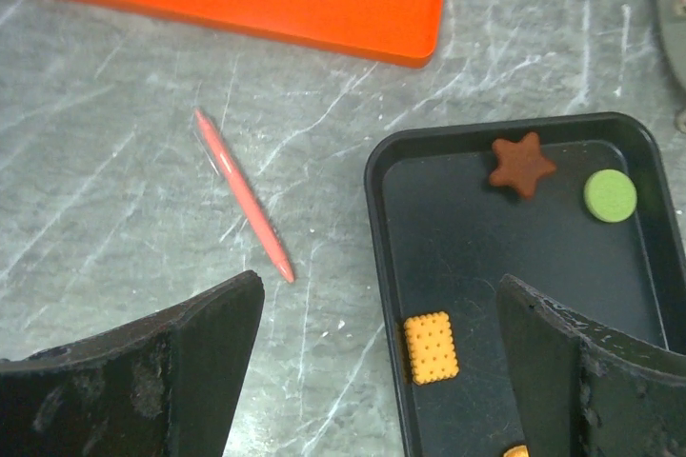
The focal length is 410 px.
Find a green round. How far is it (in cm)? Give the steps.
Location: (610, 190)
Edges: (610, 169), (610, 222)
Apparent span = 222 - 169 = 53 px
True span ≈ 4.4 cm
Distance from the camera = focal length · true span / apparent span = 410 · 4.4 / 53 = 34.0 cm
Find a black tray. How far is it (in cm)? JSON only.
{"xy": [461, 235], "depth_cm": 32.0}
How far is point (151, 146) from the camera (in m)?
0.298
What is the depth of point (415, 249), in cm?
31.3
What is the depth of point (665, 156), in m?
0.357
